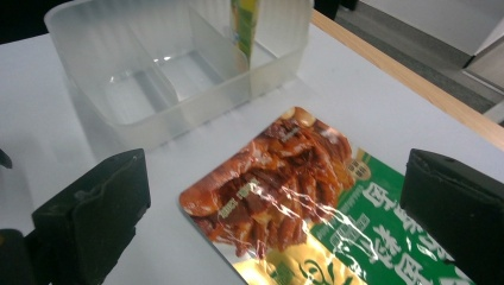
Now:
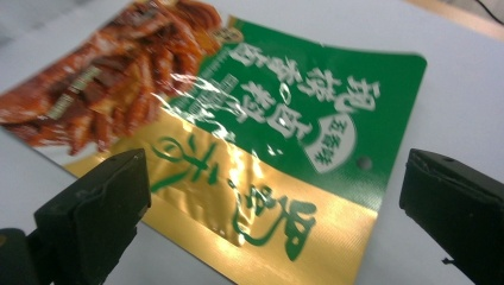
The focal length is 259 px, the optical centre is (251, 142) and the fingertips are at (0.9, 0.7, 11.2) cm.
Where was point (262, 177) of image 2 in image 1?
out of view
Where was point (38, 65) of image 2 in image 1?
[210, 163]
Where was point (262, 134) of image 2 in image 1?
[389, 279]
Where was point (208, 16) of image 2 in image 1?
[341, 145]
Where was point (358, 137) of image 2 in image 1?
out of view
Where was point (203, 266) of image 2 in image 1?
out of view
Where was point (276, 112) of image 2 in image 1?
[401, 260]
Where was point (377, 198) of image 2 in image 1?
out of view
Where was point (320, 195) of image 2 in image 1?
out of view
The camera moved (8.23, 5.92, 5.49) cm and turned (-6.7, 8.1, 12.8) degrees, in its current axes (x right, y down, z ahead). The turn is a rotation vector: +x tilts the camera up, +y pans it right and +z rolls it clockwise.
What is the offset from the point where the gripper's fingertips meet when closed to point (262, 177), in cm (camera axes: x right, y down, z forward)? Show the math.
Match in image 1: out of view, so can't triangulate
Depth ≈ 13.8 cm
Right of the camera = (x - centre x) · depth / focal length = (262 - 251) · 13.8 / 259 = 0.6 cm
Down from the camera = (y - centre y) · depth / focal length = (177 - 142) · 13.8 / 259 = 1.9 cm
Offset = (right, down, depth) - fingertips = (0.6, 1.9, 13.8) - (0.9, 0.7, 11.2) = (-0.3, 1.2, 2.6) cm
Between the fingers? no
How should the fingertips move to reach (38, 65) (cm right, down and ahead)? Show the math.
Match in image 1: (210, 163)
Lens distortion: small
Without the rotation = (210, 163) rotated by (6.7, -8.1, -12.8) degrees = (174, 146)
Parallax in x = 174 - 38 = 136 px
Pixels from centre = 174 - 251 = -77 px
Depth = (focal length · move right - pixels from centre · move ahead) / parallax = (259 · 8.23 - (-77) · 5.49) / 136 = (2131.57 - (-422.73)) / 136 = 2554.3 / 136 = 18.8 cm
Right of the camera = (x - centre x) · depth / focal length = (38 - 251) · 18.8 / 259 = -15.5 cm
Down from the camera = (y - centre y) · depth / focal length = (65 - 142) · 18.8 / 259 = -5.6 cm
Offset = (right, down, depth) - fingertips = (-15.5, -5.6, 18.8) - (0.9, 0.7, 11.2) = (-16.4, -6.3, 7.6) cm
Between the fingers? no
